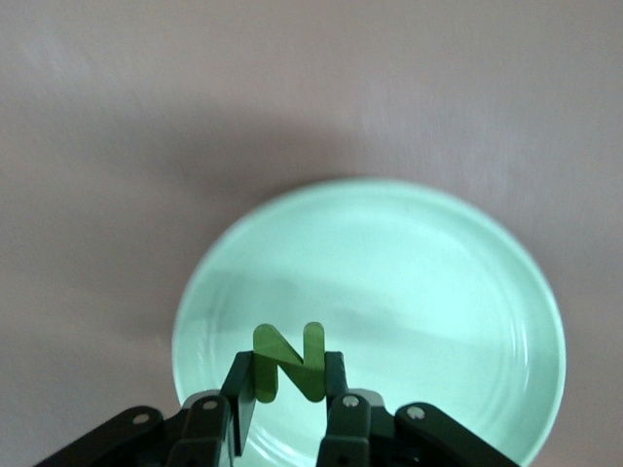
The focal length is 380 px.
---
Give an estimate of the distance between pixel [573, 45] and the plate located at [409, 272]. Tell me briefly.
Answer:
roughly 0.132 m
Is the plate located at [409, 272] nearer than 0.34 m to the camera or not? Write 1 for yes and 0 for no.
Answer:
1
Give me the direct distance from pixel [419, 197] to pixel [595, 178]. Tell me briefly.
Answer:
0.090 m
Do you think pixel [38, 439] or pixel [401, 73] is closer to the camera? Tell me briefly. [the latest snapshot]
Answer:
That would be pixel [401, 73].
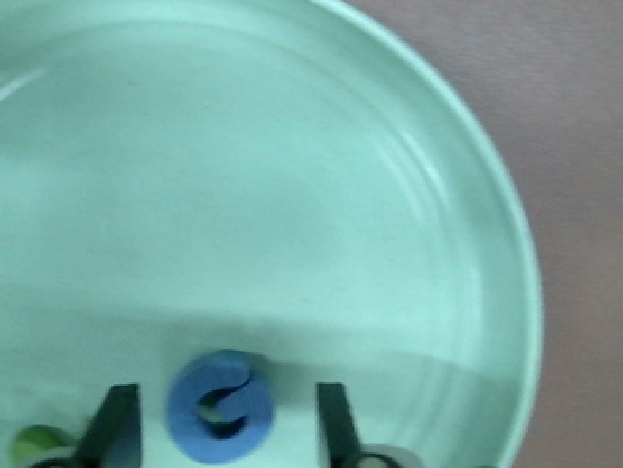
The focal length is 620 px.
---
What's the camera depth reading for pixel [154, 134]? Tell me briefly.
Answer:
It's roughly 0.164 m from the lens.
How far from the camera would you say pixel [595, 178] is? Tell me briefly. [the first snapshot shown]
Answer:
The camera is 0.185 m from pixel [595, 178].
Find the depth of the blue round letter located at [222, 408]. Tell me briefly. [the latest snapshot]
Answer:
Depth: 0.181 m.
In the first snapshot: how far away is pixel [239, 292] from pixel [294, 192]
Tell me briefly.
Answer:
Best guess: 0.062 m.
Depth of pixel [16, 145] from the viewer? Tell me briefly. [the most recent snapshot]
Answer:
Looks like 0.162 m.
